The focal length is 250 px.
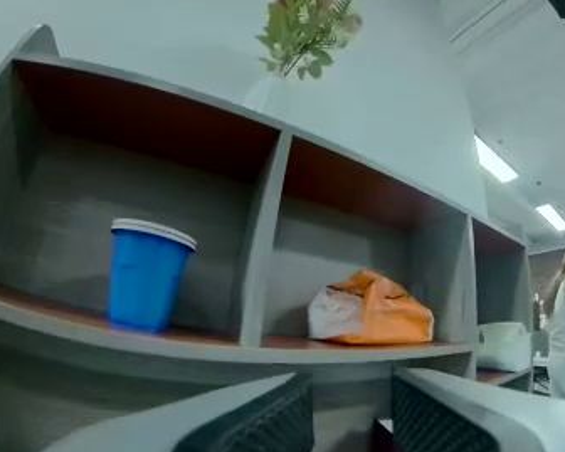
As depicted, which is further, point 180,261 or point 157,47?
point 157,47

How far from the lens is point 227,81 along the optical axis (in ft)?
1.357

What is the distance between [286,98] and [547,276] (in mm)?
5128

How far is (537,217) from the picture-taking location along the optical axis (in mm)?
2618

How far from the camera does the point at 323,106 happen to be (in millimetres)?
469

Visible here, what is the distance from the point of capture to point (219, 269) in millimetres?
326

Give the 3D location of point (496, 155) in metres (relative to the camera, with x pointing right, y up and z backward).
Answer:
(1.684, 0.630, -1.567)

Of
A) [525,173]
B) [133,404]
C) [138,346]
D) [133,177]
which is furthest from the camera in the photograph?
[525,173]

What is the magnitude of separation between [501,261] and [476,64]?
1.748m

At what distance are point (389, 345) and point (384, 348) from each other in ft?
0.092

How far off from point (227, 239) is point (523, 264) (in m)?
0.596

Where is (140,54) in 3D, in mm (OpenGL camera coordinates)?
(-246, 282, -376)

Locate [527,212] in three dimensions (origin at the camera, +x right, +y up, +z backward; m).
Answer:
(3.469, 0.291, -2.605)

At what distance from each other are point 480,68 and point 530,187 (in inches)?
76.90

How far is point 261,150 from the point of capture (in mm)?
292

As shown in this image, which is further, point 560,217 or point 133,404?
point 560,217

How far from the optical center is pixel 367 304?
26.2cm

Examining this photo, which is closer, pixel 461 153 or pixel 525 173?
pixel 461 153

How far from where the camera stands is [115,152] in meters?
0.319

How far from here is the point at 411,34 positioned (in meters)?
0.736

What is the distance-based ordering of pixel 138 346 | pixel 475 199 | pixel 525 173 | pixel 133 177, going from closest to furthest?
1. pixel 138 346
2. pixel 133 177
3. pixel 475 199
4. pixel 525 173

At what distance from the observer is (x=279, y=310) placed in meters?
0.335

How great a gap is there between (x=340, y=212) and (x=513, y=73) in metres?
2.062
